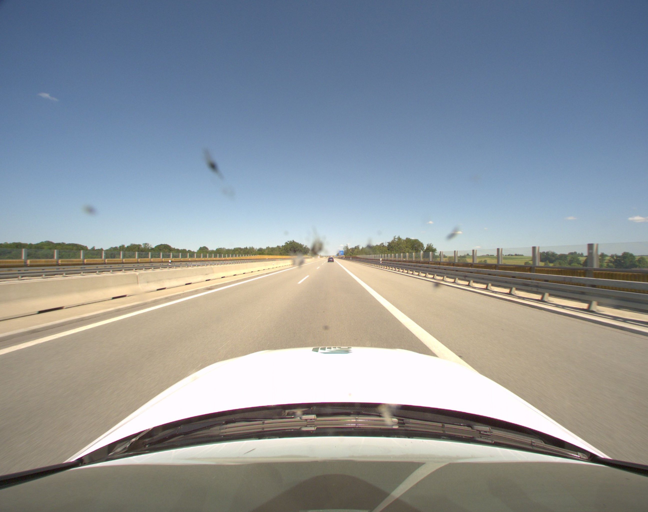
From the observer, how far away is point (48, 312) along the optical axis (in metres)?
6.37

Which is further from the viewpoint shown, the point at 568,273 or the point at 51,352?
the point at 568,273

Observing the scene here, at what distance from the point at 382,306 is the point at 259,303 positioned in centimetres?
401

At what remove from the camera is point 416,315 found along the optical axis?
6.12 meters

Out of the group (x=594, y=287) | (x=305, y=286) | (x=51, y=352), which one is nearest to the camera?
(x=51, y=352)

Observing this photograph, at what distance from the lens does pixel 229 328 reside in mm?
5179

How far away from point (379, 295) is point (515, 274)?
15.9ft

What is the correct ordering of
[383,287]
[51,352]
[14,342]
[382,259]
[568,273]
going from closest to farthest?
[51,352] → [14,342] → [568,273] → [383,287] → [382,259]

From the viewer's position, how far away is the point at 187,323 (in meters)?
5.73

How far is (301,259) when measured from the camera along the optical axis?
201 ft

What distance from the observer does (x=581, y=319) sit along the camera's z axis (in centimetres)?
560

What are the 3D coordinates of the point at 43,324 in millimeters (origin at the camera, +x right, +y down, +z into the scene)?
(-6285, 1525, 5350)

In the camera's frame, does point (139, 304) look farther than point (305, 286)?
No

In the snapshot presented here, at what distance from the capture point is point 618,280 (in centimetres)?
555

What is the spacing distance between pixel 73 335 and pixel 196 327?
232 centimetres

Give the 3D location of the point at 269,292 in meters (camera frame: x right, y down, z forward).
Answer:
(-2.54, 1.63, 10.41)

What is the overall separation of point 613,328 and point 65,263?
31.6 metres

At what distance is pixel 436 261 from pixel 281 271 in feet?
52.9

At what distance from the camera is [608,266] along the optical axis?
22.9ft

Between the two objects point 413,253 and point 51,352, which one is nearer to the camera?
point 51,352

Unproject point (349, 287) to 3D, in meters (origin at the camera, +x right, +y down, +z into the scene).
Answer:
(1.03, 1.59, 11.93)

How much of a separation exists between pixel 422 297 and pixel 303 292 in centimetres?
472

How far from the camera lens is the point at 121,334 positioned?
4.96 m
